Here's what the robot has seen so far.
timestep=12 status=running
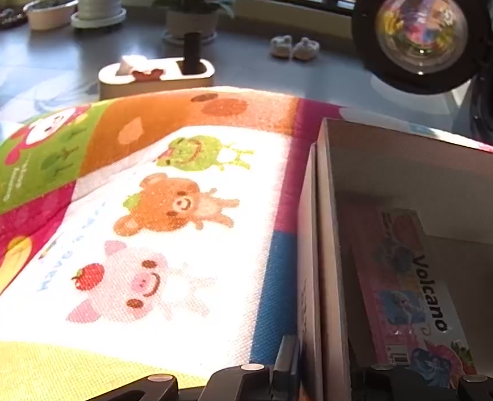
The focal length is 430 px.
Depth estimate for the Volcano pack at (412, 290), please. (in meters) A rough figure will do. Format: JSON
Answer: {"value_m": 0.18}
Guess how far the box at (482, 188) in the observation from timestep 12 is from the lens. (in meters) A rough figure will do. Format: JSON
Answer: {"value_m": 0.22}
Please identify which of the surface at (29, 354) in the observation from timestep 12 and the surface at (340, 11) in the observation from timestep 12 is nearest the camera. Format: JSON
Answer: {"value": "surface at (29, 354) in the observation from timestep 12"}
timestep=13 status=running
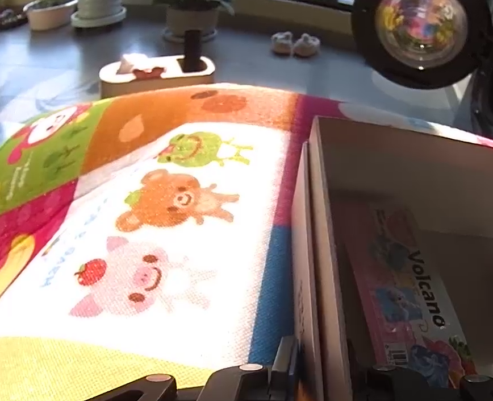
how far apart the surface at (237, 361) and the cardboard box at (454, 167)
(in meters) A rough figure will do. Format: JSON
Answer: {"value_m": 0.15}
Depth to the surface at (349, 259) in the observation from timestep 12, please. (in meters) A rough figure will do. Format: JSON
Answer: {"value_m": 0.20}
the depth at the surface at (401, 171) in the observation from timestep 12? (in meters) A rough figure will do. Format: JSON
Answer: {"value_m": 0.22}
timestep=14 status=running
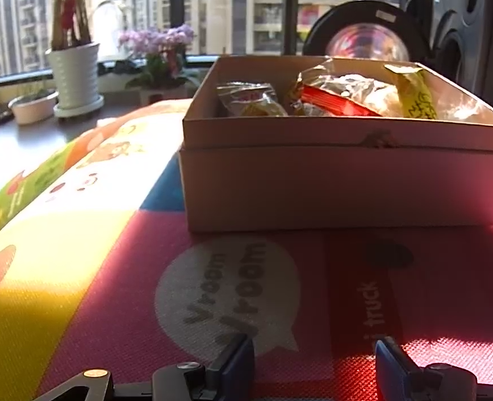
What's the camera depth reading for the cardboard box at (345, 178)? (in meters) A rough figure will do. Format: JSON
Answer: {"value_m": 0.23}
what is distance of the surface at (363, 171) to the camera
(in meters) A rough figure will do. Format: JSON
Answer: {"value_m": 0.22}
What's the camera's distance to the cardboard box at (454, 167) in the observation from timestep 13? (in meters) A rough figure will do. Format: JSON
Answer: {"value_m": 0.22}
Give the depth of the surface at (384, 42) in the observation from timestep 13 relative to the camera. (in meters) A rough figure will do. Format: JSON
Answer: {"value_m": 1.41}
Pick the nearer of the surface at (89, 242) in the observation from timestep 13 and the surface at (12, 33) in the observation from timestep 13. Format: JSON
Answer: {"value": "surface at (89, 242) in the observation from timestep 13"}
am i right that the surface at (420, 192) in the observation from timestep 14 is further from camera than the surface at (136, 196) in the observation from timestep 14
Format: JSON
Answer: {"value": false}
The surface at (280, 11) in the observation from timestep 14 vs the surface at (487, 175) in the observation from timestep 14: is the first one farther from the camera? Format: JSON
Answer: {"value": true}
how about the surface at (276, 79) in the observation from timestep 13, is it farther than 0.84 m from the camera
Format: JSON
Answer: {"value": true}
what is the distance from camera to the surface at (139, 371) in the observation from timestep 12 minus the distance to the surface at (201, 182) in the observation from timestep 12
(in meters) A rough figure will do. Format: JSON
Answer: {"value_m": -0.10}
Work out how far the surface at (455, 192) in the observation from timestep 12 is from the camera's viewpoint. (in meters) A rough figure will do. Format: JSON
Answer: {"value_m": 0.22}
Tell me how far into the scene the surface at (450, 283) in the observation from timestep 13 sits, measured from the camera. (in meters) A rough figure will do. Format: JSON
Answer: {"value_m": 0.21}
